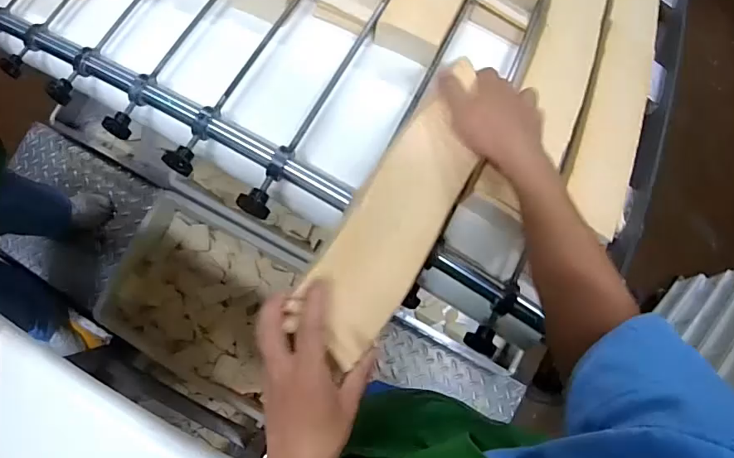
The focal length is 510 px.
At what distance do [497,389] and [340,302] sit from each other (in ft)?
3.91

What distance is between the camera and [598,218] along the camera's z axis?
1.764ft

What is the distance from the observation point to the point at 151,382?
1355 mm

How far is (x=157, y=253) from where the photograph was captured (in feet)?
4.47

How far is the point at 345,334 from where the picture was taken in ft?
1.30

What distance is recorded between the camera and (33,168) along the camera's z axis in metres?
1.40

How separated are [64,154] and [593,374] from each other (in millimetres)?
1598

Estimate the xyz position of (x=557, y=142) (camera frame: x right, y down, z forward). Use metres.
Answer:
(0.220, -0.098, 0.549)

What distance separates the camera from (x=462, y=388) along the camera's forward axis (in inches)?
55.77

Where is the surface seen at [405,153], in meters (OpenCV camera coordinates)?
(0.037, -0.070, 0.469)

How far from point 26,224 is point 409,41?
0.96 m

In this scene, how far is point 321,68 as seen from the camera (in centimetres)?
58.6

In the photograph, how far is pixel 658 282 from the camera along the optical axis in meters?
1.83

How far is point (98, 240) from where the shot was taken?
1377 millimetres

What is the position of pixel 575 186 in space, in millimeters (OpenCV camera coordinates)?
(238, -49, 542)
